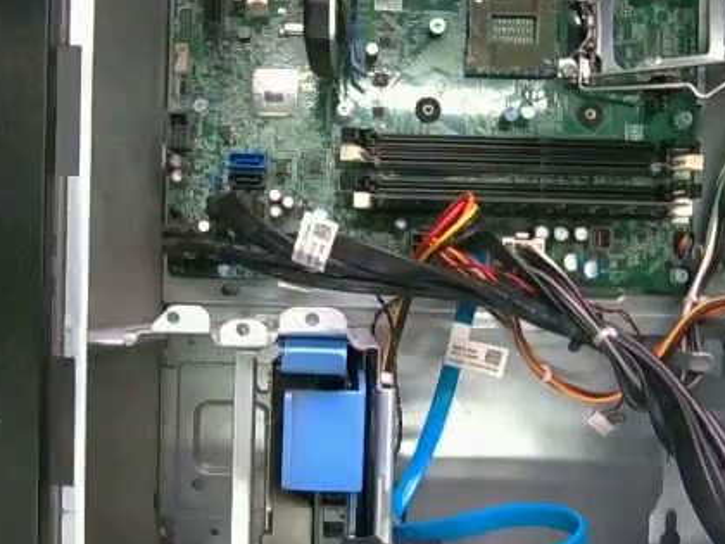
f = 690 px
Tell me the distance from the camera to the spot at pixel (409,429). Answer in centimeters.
33.4
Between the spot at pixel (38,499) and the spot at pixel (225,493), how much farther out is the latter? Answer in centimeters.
16.8
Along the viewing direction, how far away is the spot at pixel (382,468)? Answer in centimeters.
18.7
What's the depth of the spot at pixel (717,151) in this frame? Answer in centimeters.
33.3
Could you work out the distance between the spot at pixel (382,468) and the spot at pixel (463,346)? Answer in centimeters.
10.1
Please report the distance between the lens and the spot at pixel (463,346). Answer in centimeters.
27.9
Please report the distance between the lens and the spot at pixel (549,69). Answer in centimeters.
32.2
